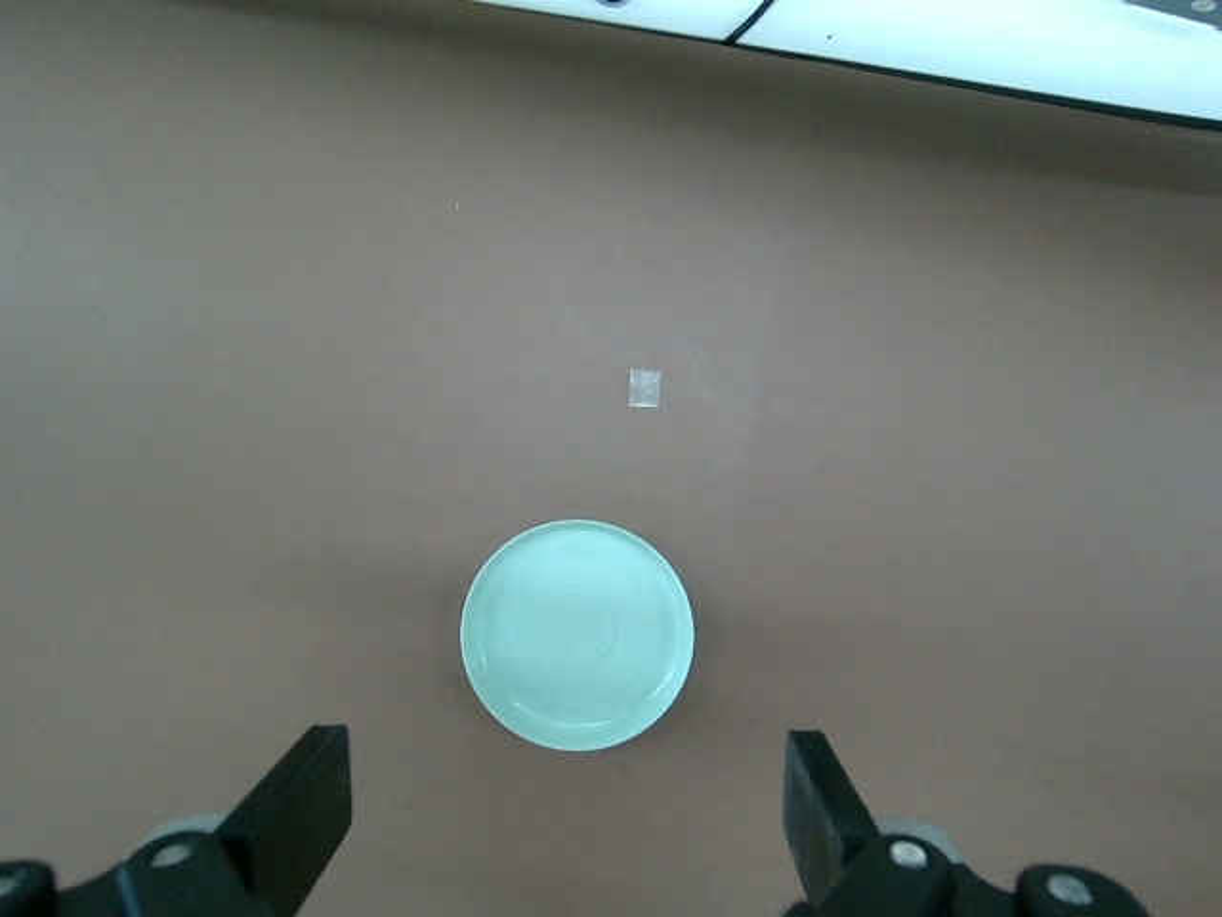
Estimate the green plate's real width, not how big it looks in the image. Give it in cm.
roughly 18.5 cm

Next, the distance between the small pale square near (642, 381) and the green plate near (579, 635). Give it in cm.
It comes to 21.2 cm.

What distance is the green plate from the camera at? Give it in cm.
Maybe 60.1 cm.

